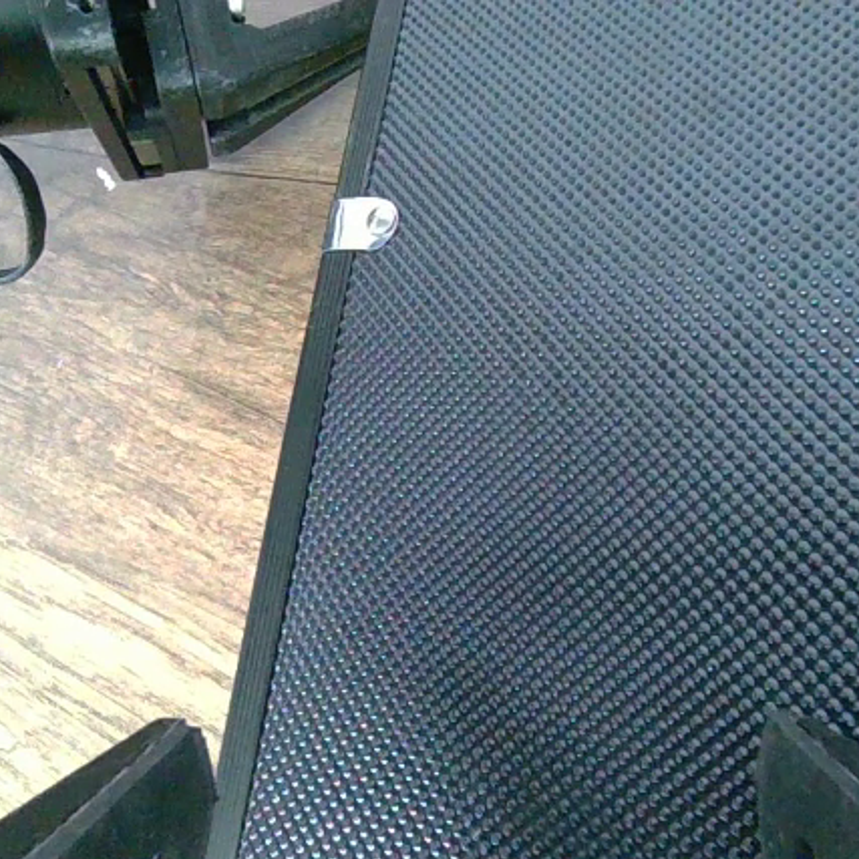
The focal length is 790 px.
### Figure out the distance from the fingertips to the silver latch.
10.0 cm.

